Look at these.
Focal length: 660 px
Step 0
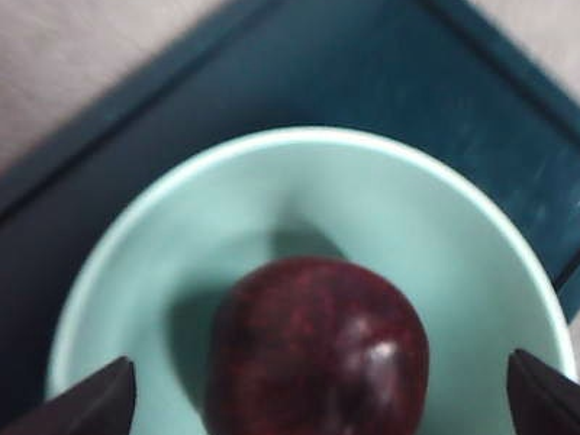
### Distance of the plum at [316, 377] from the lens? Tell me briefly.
Roughly 14.9 cm from the viewpoint.

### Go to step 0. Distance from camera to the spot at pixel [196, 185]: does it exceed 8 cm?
Yes

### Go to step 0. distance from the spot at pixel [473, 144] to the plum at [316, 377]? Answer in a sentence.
The distance is about 12.5 cm.

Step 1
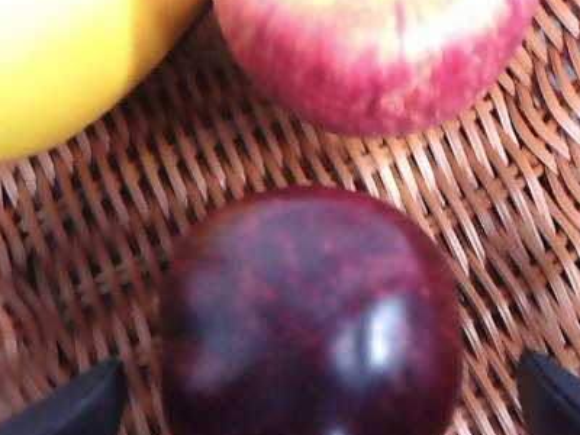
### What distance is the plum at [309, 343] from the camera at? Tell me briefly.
Around 10.0 cm.

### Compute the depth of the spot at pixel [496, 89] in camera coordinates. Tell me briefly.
Estimated at 17.4 cm.

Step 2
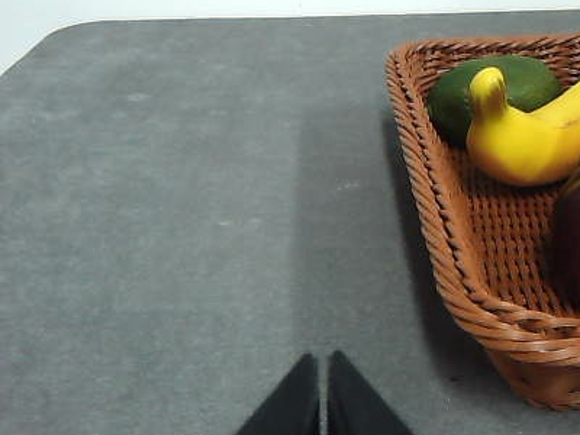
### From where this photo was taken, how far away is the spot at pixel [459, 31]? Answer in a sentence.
It's about 64.7 cm away.

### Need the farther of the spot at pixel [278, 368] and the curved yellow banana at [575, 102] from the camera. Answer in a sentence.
The curved yellow banana at [575, 102] is the more distant one.

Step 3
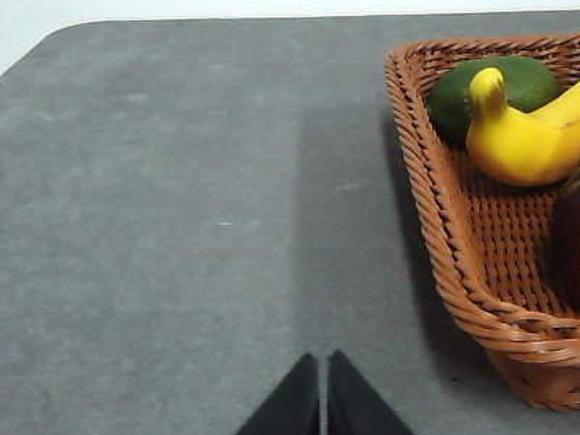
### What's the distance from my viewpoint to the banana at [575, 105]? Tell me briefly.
Approximately 36.0 cm.

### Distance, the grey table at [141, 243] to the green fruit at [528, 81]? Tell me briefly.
Straight line: 24.5 cm.

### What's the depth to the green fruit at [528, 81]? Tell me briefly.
Roughly 38.9 cm from the viewpoint.

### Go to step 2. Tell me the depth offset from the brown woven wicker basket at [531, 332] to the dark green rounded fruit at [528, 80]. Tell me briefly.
18.3 cm farther.

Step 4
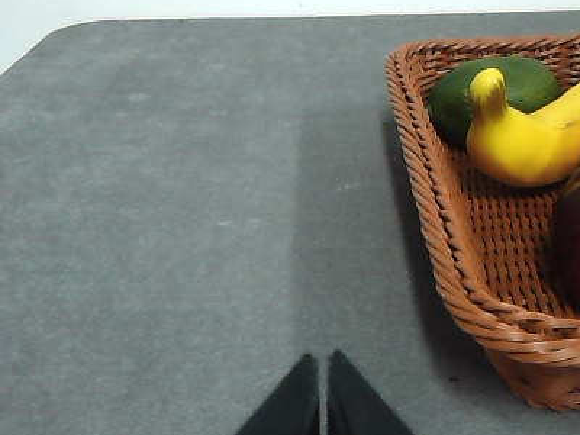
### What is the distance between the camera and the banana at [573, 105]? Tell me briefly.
Roughly 36.0 cm from the viewpoint.

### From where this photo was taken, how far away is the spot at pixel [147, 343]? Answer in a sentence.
I'd estimate 29.9 cm.

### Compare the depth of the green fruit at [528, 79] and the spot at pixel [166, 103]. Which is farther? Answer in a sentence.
The spot at pixel [166, 103] is farther.

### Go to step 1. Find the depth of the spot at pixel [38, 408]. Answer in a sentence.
It's 10.3 cm away.

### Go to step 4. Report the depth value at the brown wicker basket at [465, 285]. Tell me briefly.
Looks like 22.5 cm.

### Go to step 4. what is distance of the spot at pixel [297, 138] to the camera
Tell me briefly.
About 46.3 cm.

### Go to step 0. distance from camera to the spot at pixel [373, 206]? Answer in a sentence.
It's roughly 19.1 cm from the lens.

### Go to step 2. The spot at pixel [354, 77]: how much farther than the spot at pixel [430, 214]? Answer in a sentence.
It's 29.4 cm farther away.

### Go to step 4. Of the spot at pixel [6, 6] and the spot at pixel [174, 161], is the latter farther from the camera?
No

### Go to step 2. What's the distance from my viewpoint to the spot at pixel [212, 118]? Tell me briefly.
About 49.7 cm from the camera.

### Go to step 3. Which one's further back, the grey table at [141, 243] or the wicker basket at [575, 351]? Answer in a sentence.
The more distant is the grey table.

